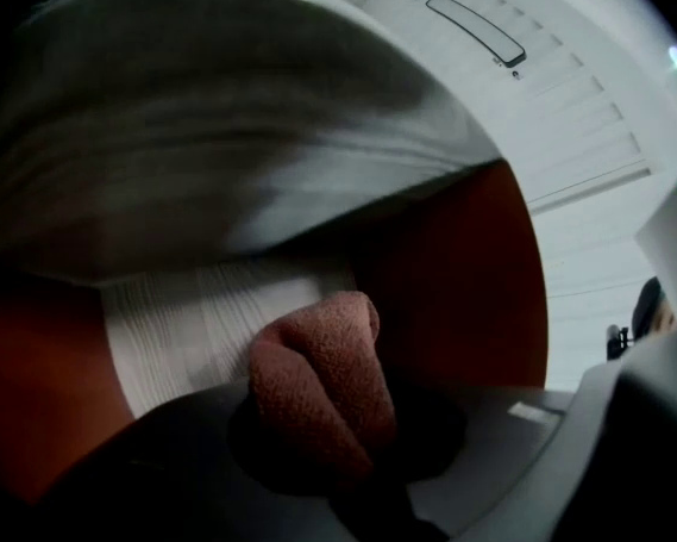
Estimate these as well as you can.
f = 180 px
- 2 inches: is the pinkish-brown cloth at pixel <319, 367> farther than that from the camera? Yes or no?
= Yes.
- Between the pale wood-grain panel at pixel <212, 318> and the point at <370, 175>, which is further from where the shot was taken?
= pale wood-grain panel at pixel <212, 318>
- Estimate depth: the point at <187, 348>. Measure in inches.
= 4
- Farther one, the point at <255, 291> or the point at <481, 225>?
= point at <255, 291>
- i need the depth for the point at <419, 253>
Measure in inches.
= 4
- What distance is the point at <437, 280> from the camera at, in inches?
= 3
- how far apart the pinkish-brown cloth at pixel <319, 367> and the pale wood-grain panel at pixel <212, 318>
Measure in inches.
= 3
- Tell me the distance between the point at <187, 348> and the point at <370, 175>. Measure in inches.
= 6
